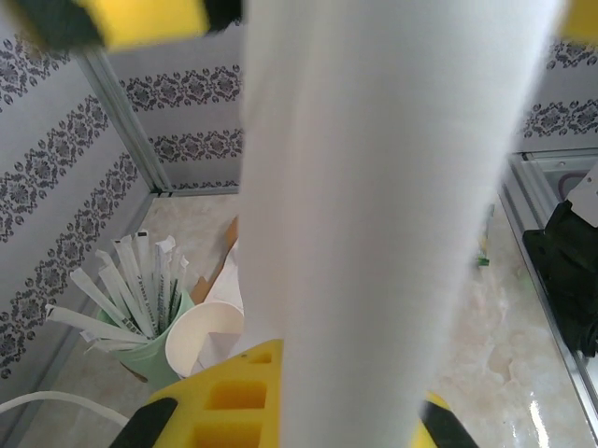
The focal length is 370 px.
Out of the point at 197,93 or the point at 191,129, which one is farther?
the point at 191,129

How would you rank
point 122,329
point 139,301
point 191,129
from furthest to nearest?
1. point 191,129
2. point 139,301
3. point 122,329

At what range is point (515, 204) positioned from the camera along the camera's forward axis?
0.633 metres

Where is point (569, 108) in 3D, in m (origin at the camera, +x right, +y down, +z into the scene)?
(0.492, -0.211, 0.645)

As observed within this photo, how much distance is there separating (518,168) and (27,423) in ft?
2.978

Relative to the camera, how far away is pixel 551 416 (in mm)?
409

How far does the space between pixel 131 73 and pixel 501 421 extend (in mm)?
810

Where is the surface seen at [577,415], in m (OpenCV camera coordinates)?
(0.318, 0.210, 0.406)

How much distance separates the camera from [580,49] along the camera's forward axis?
576 millimetres

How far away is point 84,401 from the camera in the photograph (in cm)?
51.2

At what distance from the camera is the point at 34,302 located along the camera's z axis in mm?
569

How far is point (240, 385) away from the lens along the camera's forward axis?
72 mm

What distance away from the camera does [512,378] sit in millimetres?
443

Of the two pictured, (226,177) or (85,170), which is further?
(226,177)

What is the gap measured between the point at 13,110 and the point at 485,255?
0.750m

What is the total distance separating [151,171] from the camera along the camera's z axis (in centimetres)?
85.6

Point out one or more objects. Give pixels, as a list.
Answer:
- sheet [375,188]

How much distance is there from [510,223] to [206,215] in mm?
561
